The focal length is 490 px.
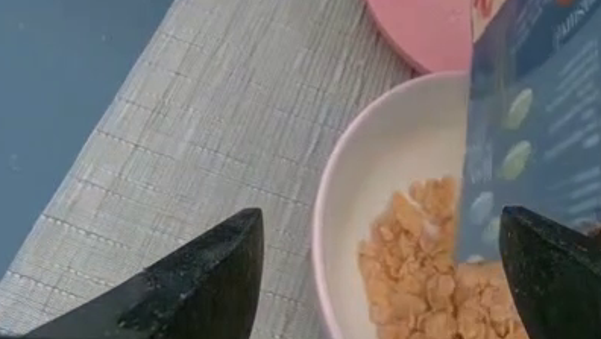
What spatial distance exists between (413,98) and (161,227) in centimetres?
14.5

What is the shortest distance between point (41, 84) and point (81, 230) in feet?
0.295

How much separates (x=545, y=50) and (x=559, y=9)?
0.013 m

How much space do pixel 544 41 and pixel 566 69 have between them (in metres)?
0.018

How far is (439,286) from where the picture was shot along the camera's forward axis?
0.729ft

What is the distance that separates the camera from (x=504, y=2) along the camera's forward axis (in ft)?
0.594

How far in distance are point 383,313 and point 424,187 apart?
0.065m

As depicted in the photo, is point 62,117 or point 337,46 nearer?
point 62,117

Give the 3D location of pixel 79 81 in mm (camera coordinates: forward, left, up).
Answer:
(291, 125, 51)

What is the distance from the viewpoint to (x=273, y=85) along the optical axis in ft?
1.020

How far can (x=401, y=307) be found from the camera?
0.223m

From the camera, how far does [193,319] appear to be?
0.226ft

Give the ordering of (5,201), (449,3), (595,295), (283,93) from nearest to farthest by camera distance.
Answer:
(595,295)
(5,201)
(283,93)
(449,3)

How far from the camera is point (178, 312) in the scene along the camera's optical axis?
0.064 meters

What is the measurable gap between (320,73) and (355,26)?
0.053 metres

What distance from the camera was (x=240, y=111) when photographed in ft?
0.983

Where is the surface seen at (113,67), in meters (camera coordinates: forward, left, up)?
(0.298, 0.110, 0.060)

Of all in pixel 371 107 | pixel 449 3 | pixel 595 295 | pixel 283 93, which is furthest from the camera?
pixel 449 3

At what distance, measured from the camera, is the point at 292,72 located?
0.318 meters

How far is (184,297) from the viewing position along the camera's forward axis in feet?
0.218

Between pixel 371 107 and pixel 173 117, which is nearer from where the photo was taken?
pixel 371 107

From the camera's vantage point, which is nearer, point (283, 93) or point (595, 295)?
point (595, 295)

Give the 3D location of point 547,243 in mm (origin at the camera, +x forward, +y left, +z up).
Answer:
(84, -44, -13)
